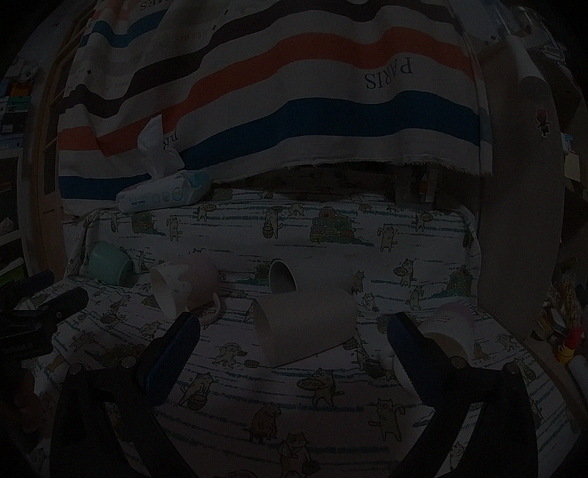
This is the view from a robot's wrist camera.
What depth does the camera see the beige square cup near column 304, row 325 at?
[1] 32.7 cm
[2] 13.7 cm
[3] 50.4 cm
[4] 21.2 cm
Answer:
4
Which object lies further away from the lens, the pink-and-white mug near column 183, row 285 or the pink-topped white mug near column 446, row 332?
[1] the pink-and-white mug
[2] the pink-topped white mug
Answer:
1
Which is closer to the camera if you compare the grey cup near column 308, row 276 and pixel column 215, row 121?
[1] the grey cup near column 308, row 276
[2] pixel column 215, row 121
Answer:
1
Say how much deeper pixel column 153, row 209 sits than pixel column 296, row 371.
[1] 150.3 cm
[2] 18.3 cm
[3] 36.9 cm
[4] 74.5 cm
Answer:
2
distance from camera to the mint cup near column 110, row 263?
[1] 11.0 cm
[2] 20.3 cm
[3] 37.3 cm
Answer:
3
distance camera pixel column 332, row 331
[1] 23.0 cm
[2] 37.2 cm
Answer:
1
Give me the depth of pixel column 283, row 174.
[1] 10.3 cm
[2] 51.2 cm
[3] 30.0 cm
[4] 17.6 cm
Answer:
2
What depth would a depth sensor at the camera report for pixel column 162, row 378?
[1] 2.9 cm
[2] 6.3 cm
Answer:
2
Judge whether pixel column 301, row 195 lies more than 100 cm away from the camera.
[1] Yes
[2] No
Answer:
2
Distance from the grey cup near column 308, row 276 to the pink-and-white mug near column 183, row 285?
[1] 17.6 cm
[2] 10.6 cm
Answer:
1
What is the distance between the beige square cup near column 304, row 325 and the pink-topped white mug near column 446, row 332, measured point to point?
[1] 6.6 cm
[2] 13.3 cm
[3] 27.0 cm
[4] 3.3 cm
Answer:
2
